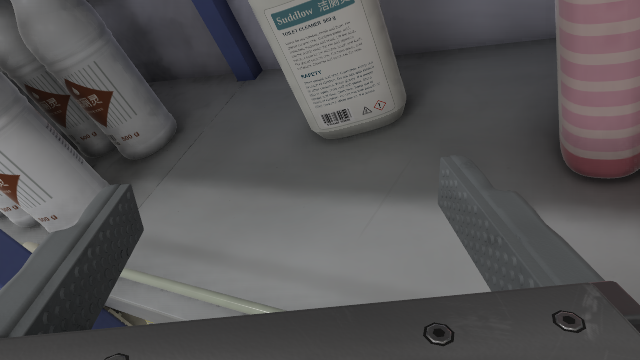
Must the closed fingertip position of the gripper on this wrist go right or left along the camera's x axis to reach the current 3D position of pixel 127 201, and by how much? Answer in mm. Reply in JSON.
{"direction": "left", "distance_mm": 55}

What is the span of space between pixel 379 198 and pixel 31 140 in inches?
12.19

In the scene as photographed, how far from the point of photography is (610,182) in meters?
0.27

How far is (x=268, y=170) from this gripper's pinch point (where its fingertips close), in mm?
244

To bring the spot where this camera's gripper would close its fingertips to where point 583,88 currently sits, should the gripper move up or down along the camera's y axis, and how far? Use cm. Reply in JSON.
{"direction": "up", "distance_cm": 5.2}

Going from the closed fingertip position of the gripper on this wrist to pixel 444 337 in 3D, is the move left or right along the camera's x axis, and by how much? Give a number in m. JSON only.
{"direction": "right", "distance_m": 0.030}

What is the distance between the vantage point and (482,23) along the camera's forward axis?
403 mm

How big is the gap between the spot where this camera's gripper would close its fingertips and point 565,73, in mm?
170

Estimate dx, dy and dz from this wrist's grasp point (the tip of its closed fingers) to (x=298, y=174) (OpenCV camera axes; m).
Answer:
(-0.007, -0.010, 0.220)

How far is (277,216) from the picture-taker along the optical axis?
0.35m

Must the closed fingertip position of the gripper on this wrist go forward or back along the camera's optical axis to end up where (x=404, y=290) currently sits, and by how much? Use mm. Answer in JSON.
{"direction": "forward", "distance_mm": 102}

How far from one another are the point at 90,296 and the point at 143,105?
15.88 inches

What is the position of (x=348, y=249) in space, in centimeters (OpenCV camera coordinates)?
(2.0, 4.8, 30.4)

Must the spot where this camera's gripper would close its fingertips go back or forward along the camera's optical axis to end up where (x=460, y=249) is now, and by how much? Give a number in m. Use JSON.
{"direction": "forward", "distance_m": 0.107}

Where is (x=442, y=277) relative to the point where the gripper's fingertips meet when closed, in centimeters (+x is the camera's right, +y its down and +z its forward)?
(8.3, 5.3, 9.8)

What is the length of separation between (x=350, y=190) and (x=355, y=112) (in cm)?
7.1

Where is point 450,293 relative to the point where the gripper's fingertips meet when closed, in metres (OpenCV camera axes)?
(0.086, 0.060, 0.089)

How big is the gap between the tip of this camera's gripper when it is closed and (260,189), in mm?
229

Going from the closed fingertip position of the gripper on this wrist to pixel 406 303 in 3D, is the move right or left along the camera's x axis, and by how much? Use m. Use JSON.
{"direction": "right", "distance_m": 0.026}

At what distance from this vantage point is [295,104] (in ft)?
1.55
